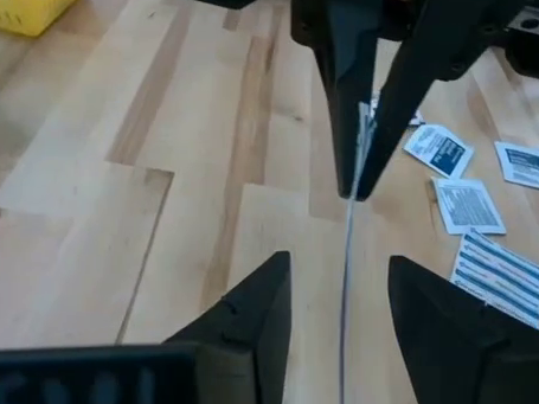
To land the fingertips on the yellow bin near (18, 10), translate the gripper 22 centimeters left, 9 centimeters up and 21 centimeters forward.
